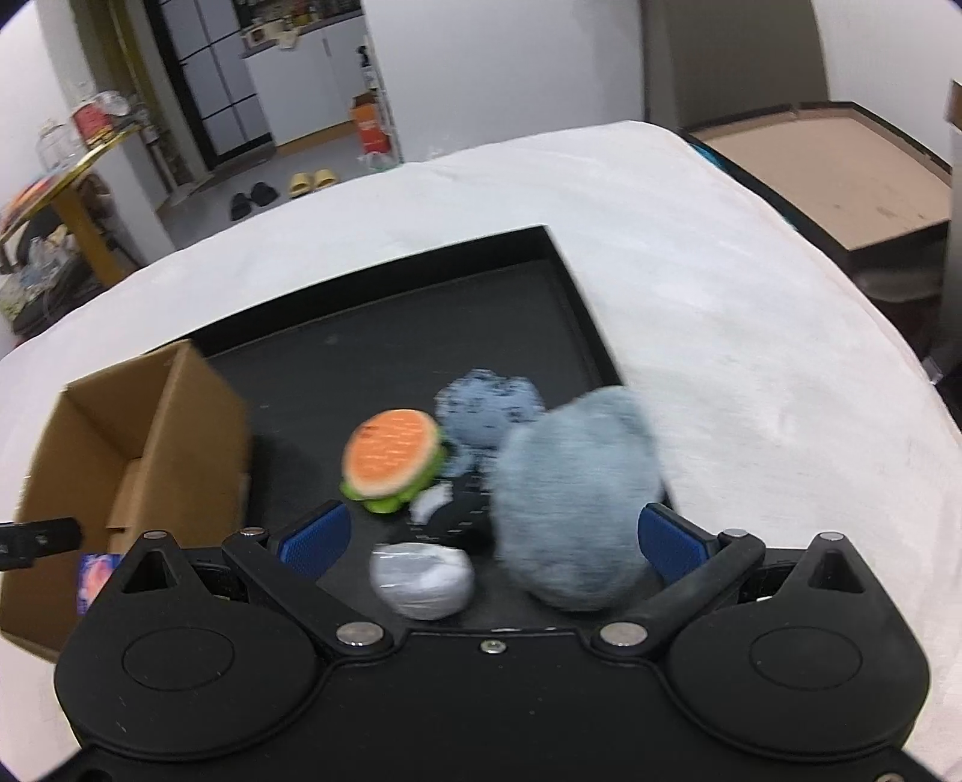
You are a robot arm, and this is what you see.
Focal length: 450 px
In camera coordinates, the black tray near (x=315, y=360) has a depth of 12.8 inches.
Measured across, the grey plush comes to 2.6 inches.
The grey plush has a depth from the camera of 6.3 inches.
